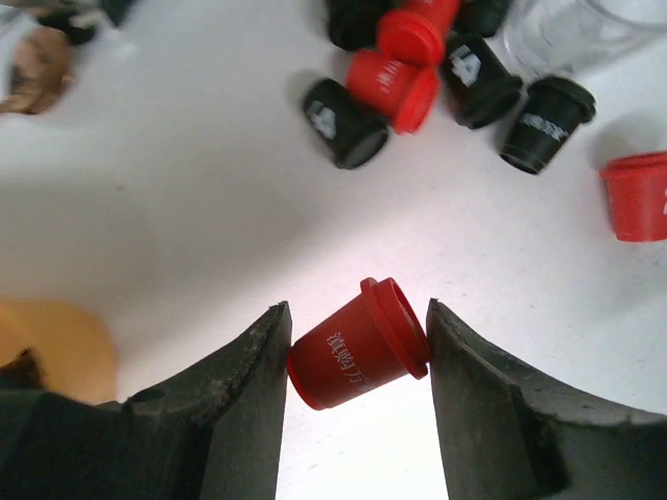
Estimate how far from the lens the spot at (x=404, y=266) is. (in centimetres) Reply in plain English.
The camera is separated from the spot at (x=404, y=266) by 22.8 centimetres.

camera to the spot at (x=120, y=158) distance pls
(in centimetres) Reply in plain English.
The spot at (x=120, y=158) appears at a camera distance of 23.1 centimetres.

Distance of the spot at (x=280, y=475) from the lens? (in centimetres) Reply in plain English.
Seen from the camera, the spot at (x=280, y=475) lies at a depth of 22.9 centimetres.

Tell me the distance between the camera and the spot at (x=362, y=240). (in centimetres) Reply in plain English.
As far as I can tell, the spot at (x=362, y=240) is 22.8 centimetres from the camera.

